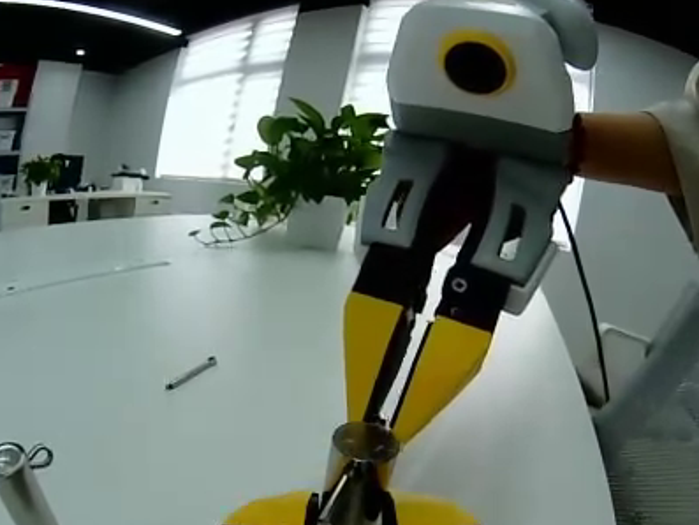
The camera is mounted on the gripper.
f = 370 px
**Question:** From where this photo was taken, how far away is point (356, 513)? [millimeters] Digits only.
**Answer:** 94

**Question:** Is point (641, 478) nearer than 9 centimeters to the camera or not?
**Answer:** no

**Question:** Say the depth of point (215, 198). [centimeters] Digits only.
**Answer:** 333.4

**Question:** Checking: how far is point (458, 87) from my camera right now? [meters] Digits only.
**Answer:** 0.126

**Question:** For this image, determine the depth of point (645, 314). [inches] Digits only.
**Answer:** 70.6

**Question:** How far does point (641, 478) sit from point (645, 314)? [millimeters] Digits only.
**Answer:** 2331

